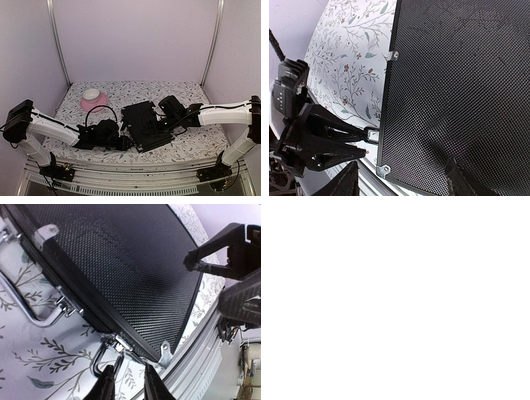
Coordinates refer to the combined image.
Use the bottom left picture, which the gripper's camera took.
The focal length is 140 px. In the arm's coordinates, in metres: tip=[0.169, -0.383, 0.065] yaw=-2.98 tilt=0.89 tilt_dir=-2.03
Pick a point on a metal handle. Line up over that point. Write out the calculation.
Metal handle: pixel (28, 312)
Going straight down, the gripper lands at: (100, 359)
Offset right in the picture ~ -0.076 m
Offset up in the picture ~ 0.043 m
Picture right, in the arm's axes = (cos(yaw), sin(yaw)) = (cos(-2.98), sin(-2.98)) = (-0.987, -0.161)
Picture up, in the arm's axes = (-sin(yaw), cos(yaw)) = (0.161, -0.987)
Move = offset right * picture right + offset up * picture up = -0.076 * (-0.987, -0.161) + 0.043 * (0.161, -0.987) = (0.082, -0.030) m
Target = tip + move = (0.169, -0.383) + (0.082, -0.030) = (0.251, -0.413) m
Distance to move = sqrt(0.082**2 + (-0.030)**2) = 0.087 m
Lined up to begin with (within 0.02 m)? 0.087 >= 0.02, so no
